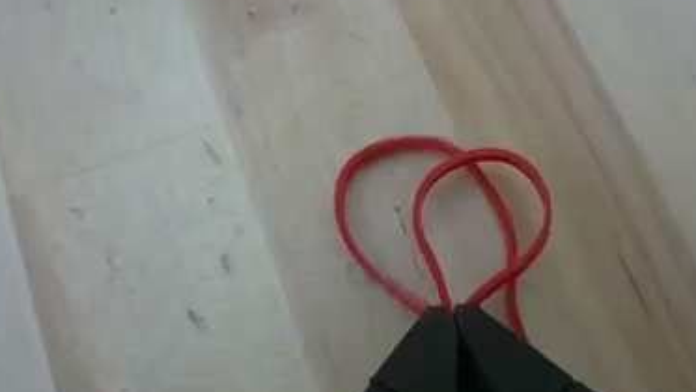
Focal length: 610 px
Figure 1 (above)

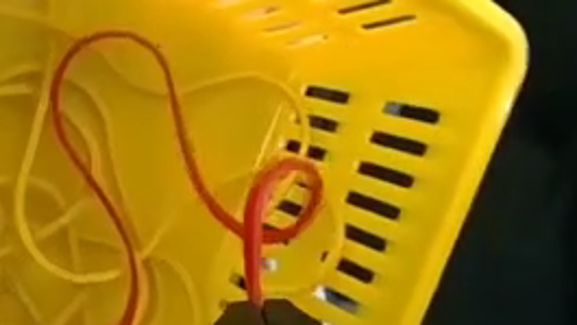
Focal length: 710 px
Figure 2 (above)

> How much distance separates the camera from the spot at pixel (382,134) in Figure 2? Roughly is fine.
0.16 meters
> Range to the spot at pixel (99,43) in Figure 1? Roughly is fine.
0.13 meters
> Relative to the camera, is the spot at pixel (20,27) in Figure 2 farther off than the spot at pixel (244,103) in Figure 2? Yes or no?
No
